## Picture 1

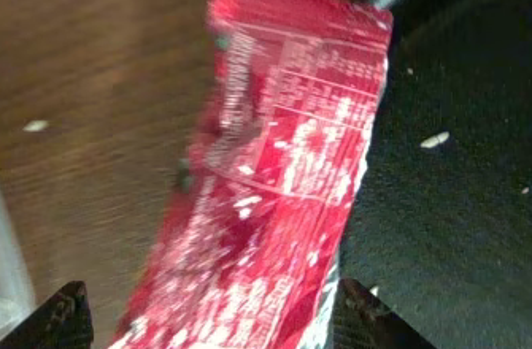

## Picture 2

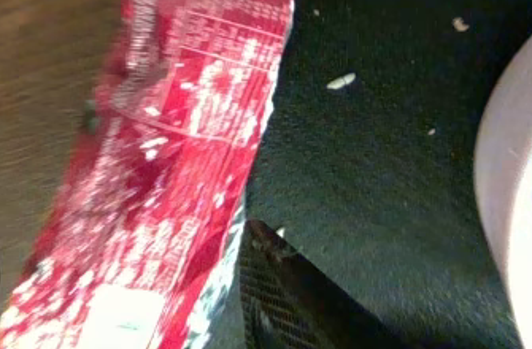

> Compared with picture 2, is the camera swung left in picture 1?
Yes.
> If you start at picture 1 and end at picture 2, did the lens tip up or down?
Down.
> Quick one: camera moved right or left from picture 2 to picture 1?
Left.
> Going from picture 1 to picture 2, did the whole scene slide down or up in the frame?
Up.
